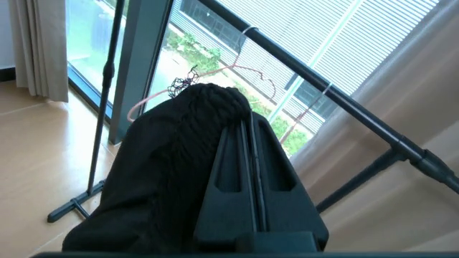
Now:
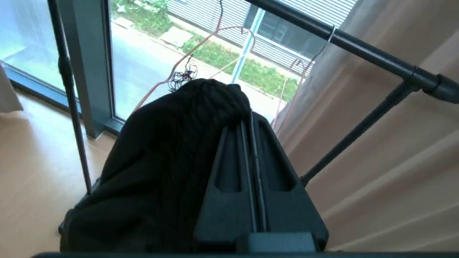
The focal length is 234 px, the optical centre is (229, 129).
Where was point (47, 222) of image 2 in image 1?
[42, 206]
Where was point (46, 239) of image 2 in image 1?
[32, 224]
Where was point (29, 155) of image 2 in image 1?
[54, 141]
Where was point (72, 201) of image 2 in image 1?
[71, 194]
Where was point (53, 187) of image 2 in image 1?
[61, 176]
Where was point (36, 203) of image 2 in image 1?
[40, 185]
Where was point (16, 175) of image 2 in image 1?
[36, 155]
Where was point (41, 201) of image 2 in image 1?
[45, 184]
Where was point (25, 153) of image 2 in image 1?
[52, 138]
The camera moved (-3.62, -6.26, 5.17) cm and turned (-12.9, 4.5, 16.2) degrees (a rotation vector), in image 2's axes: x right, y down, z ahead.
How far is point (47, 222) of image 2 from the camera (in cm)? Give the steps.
Match in image 1: (42, 206)
Lens distortion: small
Without the rotation = (42, 206) rotated by (12.9, -4.5, -16.2) degrees = (47, 205)
Shift in y = 205 - 222 = -17 px
Pixels from centre = 205 - 129 = 76 px
Depth = (focal length × move down - pixels from centre × move ahead) / shift = (234 × (-6.26) - 76 × 5.17) / (-17) = (-1464.84 - 392.92) / (-17) = -1857.76 / (-17) = 109.3 cm
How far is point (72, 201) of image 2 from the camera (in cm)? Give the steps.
Match in image 1: (71, 194)
Lens distortion: small
Without the rotation = (71, 194) rotated by (12.9, -4.5, -16.2) degrees = (71, 186)
Shift in y = 186 - 201 = -15 px
Pixels from centre = 186 - 129 = 57 px
Depth = (focal length × move down - pixels from centre × move ahead) / shift = (234 × (-6.26) - 57 × 5.17) / (-15) = (-1464.84 - 294.69) / (-15) = -1759.53 / (-15) = 117.3 cm
